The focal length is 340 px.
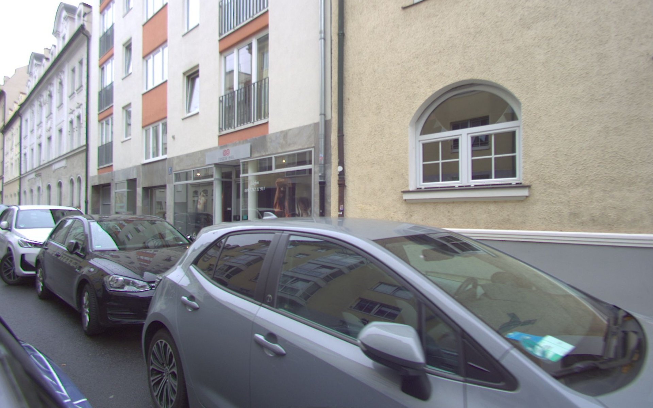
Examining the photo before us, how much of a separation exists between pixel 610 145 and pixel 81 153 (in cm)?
2298

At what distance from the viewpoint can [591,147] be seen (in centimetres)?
416

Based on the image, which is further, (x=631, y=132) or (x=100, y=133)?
(x=100, y=133)

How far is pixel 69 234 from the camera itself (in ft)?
17.6

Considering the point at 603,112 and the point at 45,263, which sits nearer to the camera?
the point at 603,112

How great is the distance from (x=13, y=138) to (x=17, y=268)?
4432 cm

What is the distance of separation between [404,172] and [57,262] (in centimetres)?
561

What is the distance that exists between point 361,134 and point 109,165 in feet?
48.2

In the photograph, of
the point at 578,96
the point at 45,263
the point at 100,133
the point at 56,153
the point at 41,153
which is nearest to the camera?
the point at 578,96

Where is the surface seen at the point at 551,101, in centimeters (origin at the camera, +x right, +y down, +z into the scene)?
(303, -130, 446)

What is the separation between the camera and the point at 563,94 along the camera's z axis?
4.36 metres

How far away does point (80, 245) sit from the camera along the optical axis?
452 centimetres

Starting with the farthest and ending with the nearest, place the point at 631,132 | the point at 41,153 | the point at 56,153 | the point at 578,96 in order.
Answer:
the point at 41,153 > the point at 56,153 > the point at 578,96 > the point at 631,132

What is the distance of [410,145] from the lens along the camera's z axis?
5791 millimetres

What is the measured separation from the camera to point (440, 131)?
5.64 m

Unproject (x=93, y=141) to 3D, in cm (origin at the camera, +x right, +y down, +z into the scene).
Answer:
(-1201, -312, 1784)

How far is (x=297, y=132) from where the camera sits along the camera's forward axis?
762cm

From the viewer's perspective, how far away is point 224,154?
31.2ft

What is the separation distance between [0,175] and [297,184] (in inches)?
2216

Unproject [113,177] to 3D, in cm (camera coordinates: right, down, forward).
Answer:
(-957, -114, 1563)

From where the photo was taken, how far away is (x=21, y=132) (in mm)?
33293

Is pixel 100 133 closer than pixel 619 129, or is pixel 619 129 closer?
pixel 619 129

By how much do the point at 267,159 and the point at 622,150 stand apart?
7.32 metres
